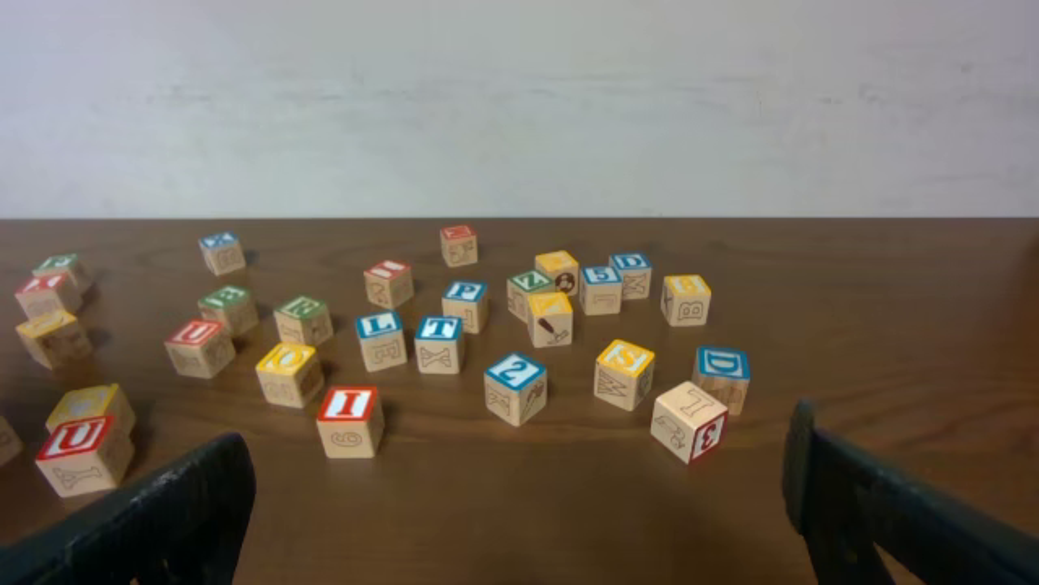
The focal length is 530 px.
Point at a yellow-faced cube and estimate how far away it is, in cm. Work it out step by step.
Location: (625, 359)
Endpoints: (611, 404), (635, 345)
Span in pixels = √((635 − 611)² + (404 − 345)²) = 64 px
Physical span ≈ 4.2 cm
Distance from the camera = focal length × physical span ÷ span in pixels = 530 × 4.2 ÷ 64 = 34.8 cm
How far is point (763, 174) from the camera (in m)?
0.59
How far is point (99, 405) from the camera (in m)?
0.32
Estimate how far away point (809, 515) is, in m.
0.09
